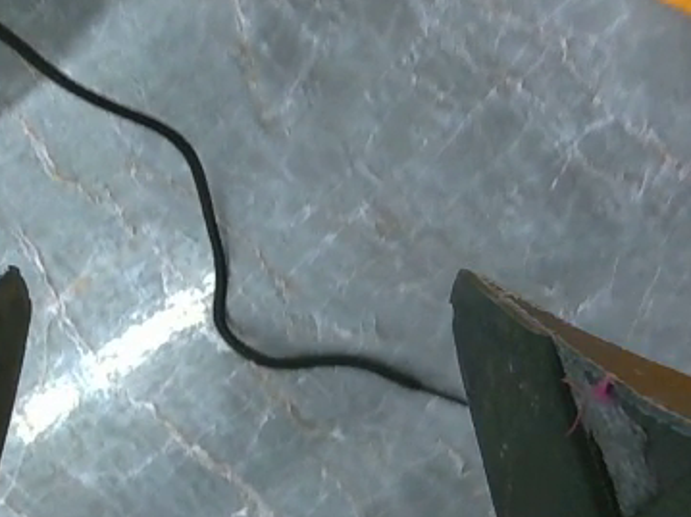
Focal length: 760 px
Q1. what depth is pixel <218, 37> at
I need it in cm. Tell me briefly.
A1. I'd estimate 25.0 cm.

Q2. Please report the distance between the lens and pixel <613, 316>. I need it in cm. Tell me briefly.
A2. Close to 27.8 cm.

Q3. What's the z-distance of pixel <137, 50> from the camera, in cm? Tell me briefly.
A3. Looks like 24.9 cm.

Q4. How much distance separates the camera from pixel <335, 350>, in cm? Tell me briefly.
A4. Around 27.4 cm.

